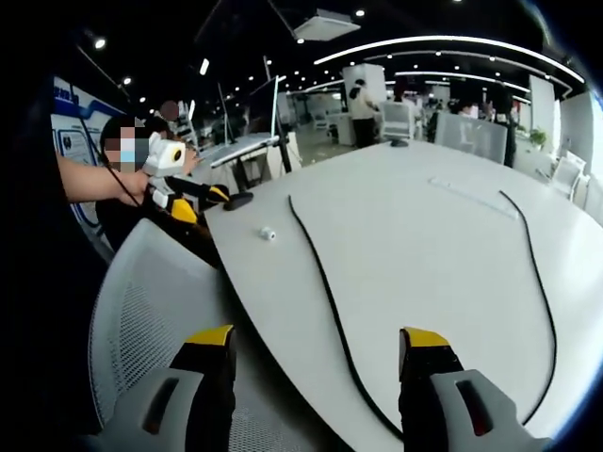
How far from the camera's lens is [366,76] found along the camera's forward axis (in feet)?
11.854

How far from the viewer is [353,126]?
3257 mm

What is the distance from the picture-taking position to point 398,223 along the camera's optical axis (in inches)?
14.72

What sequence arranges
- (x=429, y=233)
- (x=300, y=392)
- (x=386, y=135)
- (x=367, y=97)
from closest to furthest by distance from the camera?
(x=300, y=392), (x=429, y=233), (x=386, y=135), (x=367, y=97)

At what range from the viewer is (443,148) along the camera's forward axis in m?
0.841

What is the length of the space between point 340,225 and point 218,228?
316mm

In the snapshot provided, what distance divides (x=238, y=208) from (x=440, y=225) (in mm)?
526

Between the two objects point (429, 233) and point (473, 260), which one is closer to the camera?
point (473, 260)

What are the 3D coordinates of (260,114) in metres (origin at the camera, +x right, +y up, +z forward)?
(-0.204, 0.491, 0.699)

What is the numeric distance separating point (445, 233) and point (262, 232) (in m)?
0.372

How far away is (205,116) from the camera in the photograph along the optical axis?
3.398m

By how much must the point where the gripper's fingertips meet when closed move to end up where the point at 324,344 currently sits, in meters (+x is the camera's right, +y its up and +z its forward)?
(0.013, -0.068, 0.083)

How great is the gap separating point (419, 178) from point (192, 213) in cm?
60.5

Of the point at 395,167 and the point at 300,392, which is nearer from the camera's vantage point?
the point at 300,392

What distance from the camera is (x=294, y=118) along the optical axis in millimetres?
4638

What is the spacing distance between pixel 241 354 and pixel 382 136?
9.956 feet

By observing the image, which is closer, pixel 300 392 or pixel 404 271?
pixel 300 392

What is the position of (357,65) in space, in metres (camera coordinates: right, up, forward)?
(1.184, 4.214, 3.567)

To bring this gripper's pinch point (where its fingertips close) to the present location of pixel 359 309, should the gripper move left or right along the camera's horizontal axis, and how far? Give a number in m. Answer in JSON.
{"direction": "right", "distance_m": 0.060}

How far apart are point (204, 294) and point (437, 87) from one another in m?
4.713

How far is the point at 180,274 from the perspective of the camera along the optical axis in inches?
11.41

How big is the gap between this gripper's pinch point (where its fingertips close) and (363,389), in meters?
0.114

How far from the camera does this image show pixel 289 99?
4.385 metres

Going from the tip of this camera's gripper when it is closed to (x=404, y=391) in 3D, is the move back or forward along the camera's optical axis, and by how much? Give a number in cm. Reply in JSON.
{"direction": "back", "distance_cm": 6.2}

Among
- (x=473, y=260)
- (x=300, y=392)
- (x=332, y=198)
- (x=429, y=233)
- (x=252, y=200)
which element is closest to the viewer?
(x=300, y=392)

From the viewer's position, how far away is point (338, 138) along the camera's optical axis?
4033mm

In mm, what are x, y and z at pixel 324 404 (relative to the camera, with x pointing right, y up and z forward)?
(15, -173, 147)
